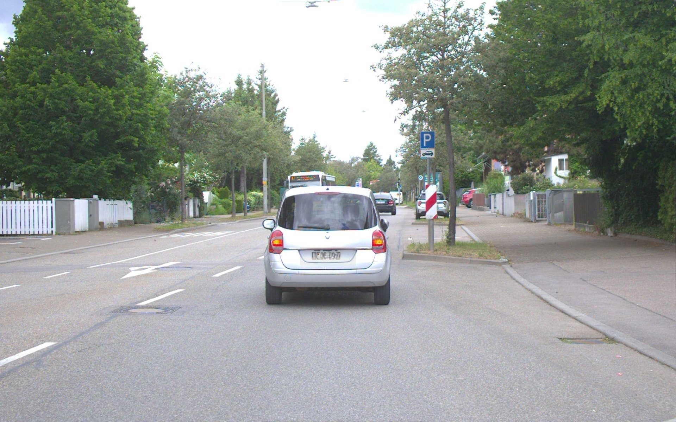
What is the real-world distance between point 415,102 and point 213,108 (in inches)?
1099

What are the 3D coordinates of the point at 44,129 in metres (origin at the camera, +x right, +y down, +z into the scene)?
(-11.28, -2.97, 46.68)

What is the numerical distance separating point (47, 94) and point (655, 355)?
129ft

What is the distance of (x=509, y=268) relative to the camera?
929 inches

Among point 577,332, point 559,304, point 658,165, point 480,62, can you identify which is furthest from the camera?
point 658,165

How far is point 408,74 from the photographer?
84.8ft

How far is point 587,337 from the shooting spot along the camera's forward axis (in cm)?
1283

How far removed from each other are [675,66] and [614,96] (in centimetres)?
128

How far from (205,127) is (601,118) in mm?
27987

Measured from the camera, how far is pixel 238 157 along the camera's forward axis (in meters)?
67.6

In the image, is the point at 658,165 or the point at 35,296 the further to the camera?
the point at 658,165

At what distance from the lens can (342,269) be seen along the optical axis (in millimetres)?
14913

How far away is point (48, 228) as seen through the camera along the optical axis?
145 feet

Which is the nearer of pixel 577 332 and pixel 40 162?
pixel 577 332

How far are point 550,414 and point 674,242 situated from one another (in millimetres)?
19260

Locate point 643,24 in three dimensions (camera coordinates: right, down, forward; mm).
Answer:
(6880, -4050, 26992)

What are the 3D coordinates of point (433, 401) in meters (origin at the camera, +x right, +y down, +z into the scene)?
(0.72, 1.42, 8.86)

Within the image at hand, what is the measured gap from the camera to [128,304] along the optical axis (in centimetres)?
1631

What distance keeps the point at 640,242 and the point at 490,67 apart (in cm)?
561

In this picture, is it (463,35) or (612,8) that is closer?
(612,8)

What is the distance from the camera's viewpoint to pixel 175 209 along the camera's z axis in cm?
6447

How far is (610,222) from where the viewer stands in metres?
32.5

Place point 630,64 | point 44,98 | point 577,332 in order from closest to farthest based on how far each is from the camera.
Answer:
point 577,332 < point 630,64 < point 44,98
